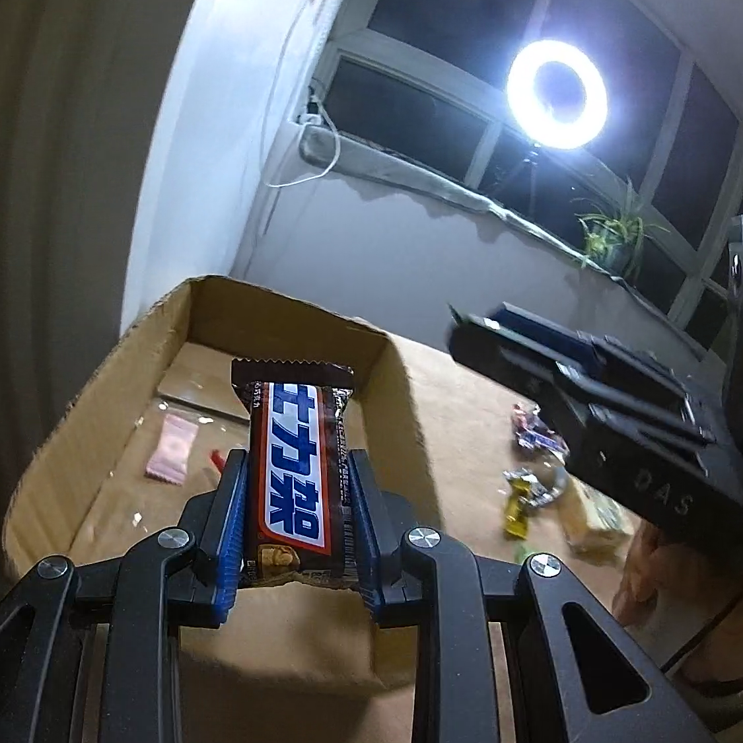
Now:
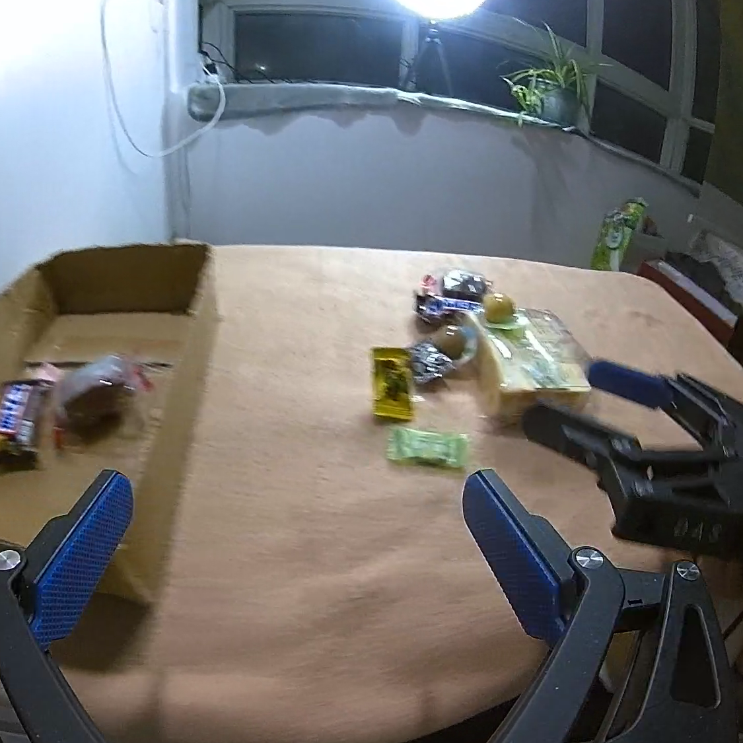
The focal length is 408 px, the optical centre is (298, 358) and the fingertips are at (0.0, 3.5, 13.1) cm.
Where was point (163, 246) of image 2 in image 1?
[326, 313]
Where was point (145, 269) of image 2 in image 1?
[301, 325]
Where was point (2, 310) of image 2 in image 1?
[154, 324]
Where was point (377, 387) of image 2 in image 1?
[510, 509]
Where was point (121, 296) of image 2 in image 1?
[260, 340]
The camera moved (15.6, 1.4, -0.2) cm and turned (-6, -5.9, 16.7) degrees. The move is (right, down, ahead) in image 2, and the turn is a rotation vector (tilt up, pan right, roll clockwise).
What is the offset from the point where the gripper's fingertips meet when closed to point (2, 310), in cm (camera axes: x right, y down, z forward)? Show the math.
Match in image 1: (154, 324)
Lens distortion: too large to triangulate
Depth ≈ 25.2 cm
Right of the camera ≈ -22.7 cm
Down from the camera ≈ -3.8 cm
Offset = (right, down, depth) − fingertips = (-22.7, -3.8, 25.2) − (0.0, 3.5, 13.1) = (-22.7, -7.3, 12.1) cm
Between the fingers? no
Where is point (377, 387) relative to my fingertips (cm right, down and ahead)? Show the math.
Match in image 1: (510, 509)
Lens distortion: too large to triangulate
Depth ≈ 24.9 cm
Right of the camera = (x − centre x) × depth ÷ focal length = (377 − 298) × 24.9 ÷ 408 = 4.8 cm
Down from the camera = (y − centre y) × depth ÷ focal length = (387 − 358) × 24.9 ÷ 408 = 1.8 cm
Offset = (right, down, depth) − fingertips = (4.8, 1.8, 24.9) − (0.0, 3.5, 13.1) = (4.8, -1.7, 11.8) cm
Between the fingers? no
